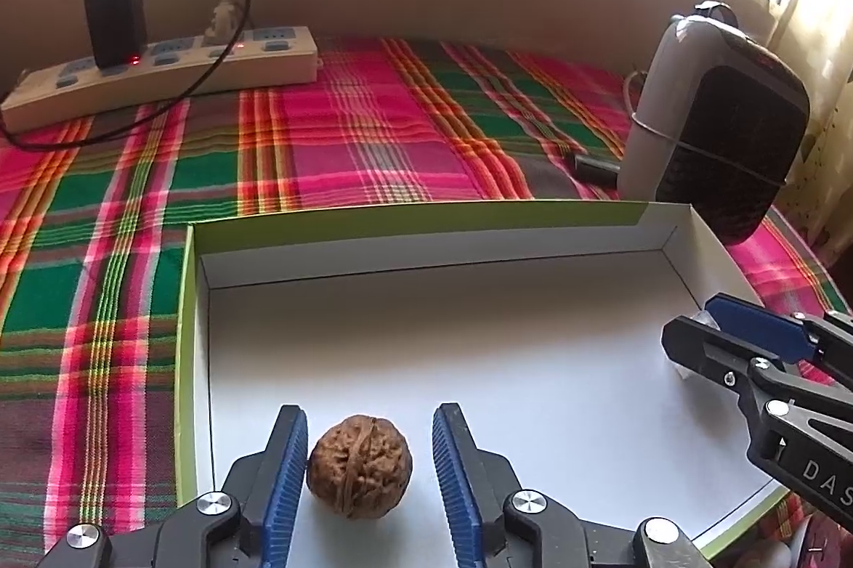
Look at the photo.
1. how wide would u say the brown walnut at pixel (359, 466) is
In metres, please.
about 0.027 m
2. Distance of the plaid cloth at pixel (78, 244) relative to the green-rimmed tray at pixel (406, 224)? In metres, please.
about 0.155 m
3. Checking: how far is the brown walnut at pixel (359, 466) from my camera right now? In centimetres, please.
about 11.0 cm
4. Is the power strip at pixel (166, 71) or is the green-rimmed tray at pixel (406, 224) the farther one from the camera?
the power strip
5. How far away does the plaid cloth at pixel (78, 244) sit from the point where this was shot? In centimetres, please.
about 18.2 cm
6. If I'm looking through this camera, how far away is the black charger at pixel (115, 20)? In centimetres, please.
about 23.8 cm
